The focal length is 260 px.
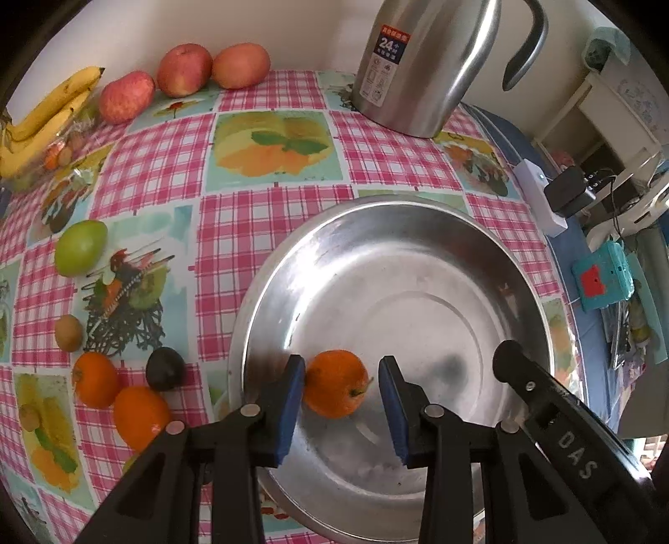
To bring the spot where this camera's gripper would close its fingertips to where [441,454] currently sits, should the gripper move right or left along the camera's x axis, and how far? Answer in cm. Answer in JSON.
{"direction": "right", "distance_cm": 2.9}

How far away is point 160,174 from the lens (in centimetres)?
16.8

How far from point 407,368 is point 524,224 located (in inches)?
9.56

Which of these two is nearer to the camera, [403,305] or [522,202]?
[403,305]

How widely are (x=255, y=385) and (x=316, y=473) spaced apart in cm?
6.5

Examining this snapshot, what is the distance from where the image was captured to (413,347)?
0.170 meters

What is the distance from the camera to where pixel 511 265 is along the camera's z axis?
176mm

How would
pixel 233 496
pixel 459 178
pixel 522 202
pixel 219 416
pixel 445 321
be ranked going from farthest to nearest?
pixel 522 202 > pixel 459 178 > pixel 445 321 > pixel 219 416 > pixel 233 496

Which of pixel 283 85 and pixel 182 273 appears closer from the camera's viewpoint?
pixel 182 273

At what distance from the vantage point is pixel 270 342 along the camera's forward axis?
0.135m

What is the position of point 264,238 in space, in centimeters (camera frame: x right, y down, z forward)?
(-5.3, -3.9, 17.2)

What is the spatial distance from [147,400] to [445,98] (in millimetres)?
362

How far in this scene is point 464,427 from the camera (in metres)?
0.067

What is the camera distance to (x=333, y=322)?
0.162 metres

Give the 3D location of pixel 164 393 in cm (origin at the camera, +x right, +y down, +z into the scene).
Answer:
(-11.0, 6.2, 12.6)

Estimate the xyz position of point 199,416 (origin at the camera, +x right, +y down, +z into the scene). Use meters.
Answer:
(-0.085, 0.075, 0.127)

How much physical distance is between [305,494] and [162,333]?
130mm

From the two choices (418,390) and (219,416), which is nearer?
(418,390)

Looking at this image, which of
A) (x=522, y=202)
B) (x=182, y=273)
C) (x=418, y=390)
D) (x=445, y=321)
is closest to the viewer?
(x=418, y=390)

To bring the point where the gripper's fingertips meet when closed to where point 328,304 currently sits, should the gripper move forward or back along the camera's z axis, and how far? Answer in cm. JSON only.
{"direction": "forward", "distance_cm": 3.4}

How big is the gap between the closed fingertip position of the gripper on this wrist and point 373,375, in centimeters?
3.9

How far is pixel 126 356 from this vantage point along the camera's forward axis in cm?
12.6

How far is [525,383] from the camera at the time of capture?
0.106 metres

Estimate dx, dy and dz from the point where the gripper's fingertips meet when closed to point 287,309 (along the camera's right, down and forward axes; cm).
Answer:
(-3.0, -2.6, 1.7)

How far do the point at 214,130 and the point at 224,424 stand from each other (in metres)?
0.254

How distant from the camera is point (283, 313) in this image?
0.144 meters

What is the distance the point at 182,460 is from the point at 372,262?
0.161m
